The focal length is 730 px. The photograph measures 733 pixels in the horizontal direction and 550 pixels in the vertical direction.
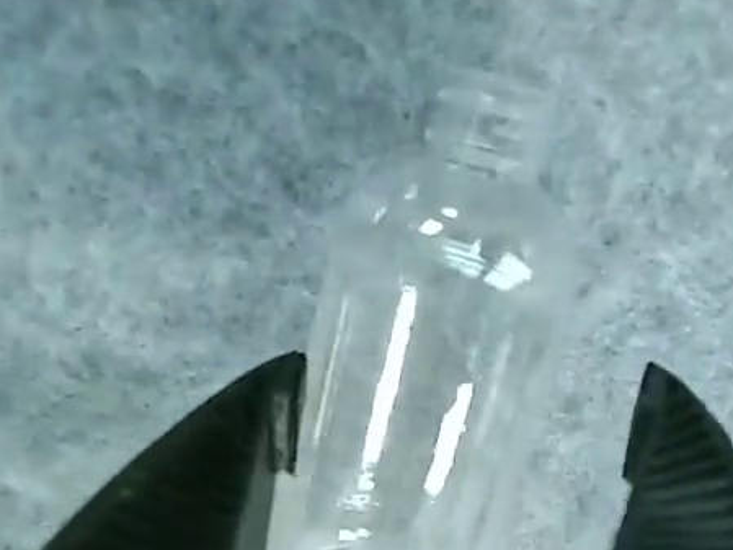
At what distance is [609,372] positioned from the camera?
156 millimetres

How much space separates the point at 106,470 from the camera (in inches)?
6.27

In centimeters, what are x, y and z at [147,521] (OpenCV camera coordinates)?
(-2.6, 2.9, 8.9)

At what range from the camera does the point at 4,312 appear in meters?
0.145

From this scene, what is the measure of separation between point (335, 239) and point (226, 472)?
0.183 feet

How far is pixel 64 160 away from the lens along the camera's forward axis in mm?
135

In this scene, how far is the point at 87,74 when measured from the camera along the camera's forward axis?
0.129 metres

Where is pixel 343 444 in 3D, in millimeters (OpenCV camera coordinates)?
(-5, 34, 150)

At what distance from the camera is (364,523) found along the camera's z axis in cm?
15.8

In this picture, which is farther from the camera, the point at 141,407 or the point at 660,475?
the point at 141,407

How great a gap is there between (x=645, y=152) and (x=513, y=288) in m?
0.036

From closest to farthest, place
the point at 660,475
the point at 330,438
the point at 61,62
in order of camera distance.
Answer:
1. the point at 660,475
2. the point at 61,62
3. the point at 330,438

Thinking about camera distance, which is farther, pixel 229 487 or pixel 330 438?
pixel 330 438

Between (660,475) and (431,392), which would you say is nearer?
(660,475)

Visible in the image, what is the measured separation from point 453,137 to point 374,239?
0.025 meters

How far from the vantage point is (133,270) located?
0.469ft

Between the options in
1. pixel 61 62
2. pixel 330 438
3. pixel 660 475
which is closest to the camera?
pixel 660 475

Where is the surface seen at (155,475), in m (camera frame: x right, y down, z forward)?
(-0.027, 0.025, 0.096)

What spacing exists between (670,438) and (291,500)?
3.19 inches

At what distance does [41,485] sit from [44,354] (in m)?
0.031

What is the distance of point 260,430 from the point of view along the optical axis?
10.8 centimetres

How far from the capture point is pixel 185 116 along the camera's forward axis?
133mm

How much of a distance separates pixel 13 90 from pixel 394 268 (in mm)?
75
